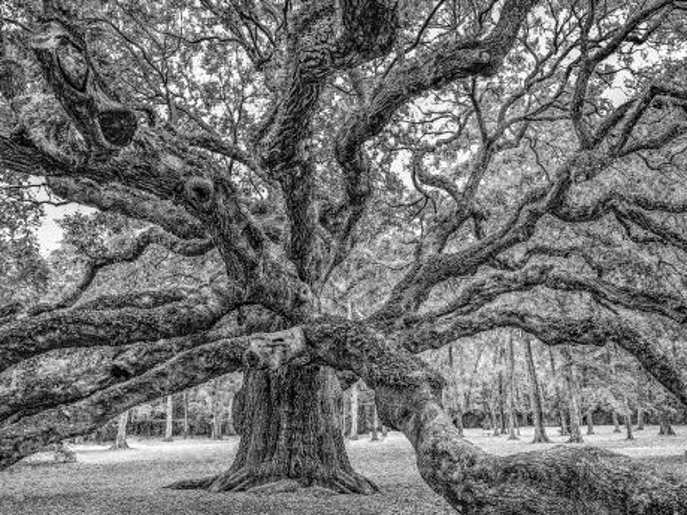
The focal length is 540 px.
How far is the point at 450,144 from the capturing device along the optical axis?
11.7 m

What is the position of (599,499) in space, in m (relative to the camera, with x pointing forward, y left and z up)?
(3.74, -1.71, -1.62)

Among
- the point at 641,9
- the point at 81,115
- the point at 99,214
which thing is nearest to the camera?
the point at 81,115

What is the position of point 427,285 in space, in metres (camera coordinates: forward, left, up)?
(9.54, -1.46, -0.50)

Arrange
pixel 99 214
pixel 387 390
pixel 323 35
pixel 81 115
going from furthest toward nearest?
pixel 99 214 > pixel 387 390 > pixel 323 35 > pixel 81 115

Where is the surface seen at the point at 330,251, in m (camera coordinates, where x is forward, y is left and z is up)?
(9.26, 0.23, 0.10)

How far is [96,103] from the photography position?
160 inches

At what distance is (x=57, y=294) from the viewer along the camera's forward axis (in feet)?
31.4

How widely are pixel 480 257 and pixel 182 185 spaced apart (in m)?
5.52

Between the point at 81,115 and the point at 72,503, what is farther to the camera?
the point at 72,503

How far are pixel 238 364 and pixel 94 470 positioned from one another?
12141 millimetres

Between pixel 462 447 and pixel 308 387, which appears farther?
pixel 308 387

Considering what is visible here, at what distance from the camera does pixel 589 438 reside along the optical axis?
105 feet

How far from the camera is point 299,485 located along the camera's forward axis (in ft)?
28.3

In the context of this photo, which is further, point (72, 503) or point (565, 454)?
point (72, 503)

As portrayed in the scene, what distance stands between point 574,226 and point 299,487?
322 inches

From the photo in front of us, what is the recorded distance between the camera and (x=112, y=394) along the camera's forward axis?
4565 millimetres

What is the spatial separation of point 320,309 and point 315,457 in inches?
99.3

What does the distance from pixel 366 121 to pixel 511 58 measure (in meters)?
5.04

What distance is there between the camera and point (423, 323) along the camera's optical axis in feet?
29.4

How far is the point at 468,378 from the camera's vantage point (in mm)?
40608

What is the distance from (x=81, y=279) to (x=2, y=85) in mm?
3889

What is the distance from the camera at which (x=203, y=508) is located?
24.7 feet
